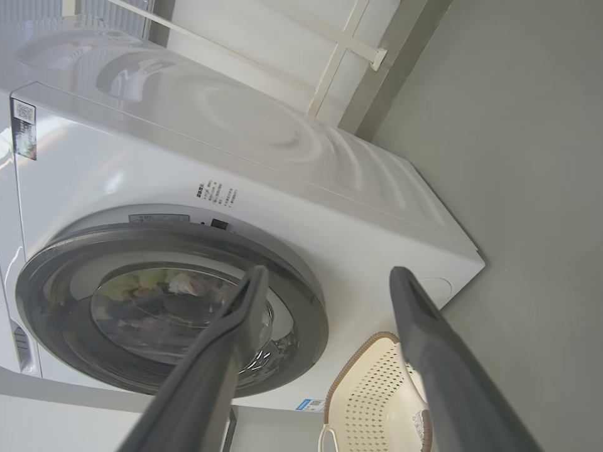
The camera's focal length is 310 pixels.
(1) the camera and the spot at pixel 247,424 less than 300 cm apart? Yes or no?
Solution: yes
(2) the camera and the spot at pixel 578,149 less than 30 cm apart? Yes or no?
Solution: no
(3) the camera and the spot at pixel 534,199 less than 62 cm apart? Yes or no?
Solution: yes
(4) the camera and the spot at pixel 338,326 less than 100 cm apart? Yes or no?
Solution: yes
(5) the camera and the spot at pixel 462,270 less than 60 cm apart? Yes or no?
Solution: yes
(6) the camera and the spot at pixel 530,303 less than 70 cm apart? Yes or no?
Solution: yes
